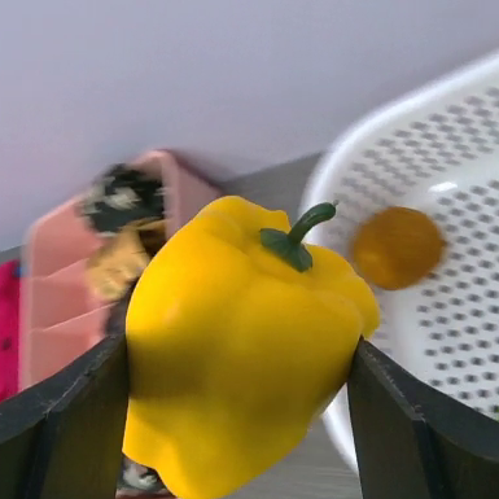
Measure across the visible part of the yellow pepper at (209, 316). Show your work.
Physical size ≈ 6.0 cm
Edge pixels: (146, 269), (326, 404)
Apparent size = √((326 - 146)² + (404 - 269)²) = 225 px
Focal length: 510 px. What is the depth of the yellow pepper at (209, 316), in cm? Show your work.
Depth = focal length · physical size / apparent size = 510 · 6.0 / 225 = 13.6 cm
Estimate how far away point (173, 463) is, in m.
0.147
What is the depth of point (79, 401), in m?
0.096
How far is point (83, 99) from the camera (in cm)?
37.9
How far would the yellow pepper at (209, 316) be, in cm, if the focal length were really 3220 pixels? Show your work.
Depth = focal length · physical size / apparent size = 3220 · 6.0 / 225 = 85.9 cm
